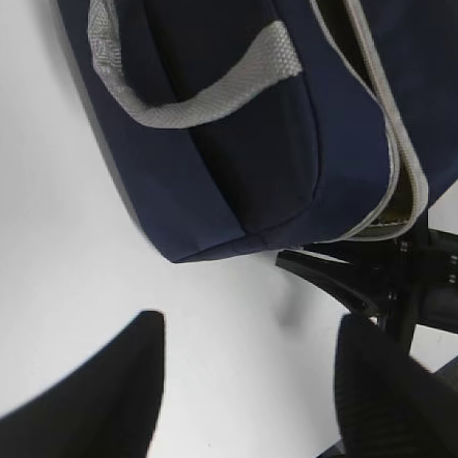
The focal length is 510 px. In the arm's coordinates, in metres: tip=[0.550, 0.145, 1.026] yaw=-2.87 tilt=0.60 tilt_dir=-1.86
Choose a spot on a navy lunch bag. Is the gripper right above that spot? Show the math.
Navy lunch bag: pixel (269, 120)
Where the gripper would land: (124, 313)
Error right in the picture ≈ 0.032 m
Error up in the picture ≈ 0.084 m
Picture right, in the arm's axes = (cos(yaw), sin(yaw)) = (cos(-2.87), sin(-2.87)) = (-0.963, -0.268)
Picture up, in the arm's axes = (-sin(yaw), cos(yaw)) = (0.268, -0.963)
Move = error right · picture right + error up · picture up = 0.032 · (-0.963, -0.268) + 0.084 · (0.268, -0.963) = (-0.008, -0.089) m
New position = tip + move = (0.550, 0.145) + (-0.008, -0.089) = (0.542, 0.056) m
Distance to move = √((-0.008)² + (-0.089)²) = 0.089 m
Lined up (within 0.02 m)? 0.089 ≥ 0.02, so no
